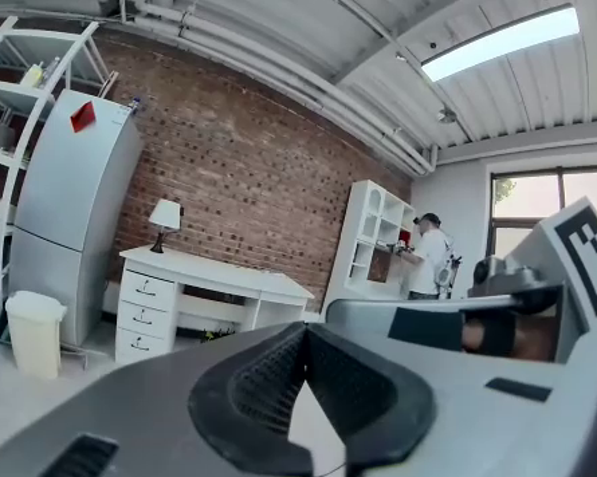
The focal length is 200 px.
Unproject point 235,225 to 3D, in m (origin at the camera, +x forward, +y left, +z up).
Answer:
(1.819, 0.581, 0.113)

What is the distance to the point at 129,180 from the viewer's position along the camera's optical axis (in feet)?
4.275

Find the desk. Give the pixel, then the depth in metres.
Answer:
[216,278], 1.203 metres

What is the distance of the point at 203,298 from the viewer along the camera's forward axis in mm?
1683

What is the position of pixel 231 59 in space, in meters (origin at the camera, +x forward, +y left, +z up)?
(1.433, 0.644, 1.658)

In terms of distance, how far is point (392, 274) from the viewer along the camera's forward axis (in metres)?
2.716

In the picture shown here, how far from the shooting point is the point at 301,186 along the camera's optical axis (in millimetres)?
2096

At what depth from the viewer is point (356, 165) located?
2431 mm

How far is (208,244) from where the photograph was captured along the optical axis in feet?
5.651

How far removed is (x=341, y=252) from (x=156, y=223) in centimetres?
178.7

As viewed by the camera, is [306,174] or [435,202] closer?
[306,174]

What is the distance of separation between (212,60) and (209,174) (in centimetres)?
123.1

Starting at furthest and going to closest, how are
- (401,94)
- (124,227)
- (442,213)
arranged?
(442,213), (401,94), (124,227)

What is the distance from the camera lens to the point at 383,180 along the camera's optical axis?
2689 millimetres

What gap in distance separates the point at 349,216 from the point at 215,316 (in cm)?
171.0

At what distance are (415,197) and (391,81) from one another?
1874 mm

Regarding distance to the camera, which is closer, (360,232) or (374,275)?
(360,232)

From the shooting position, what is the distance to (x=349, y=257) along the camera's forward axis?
210.7 cm
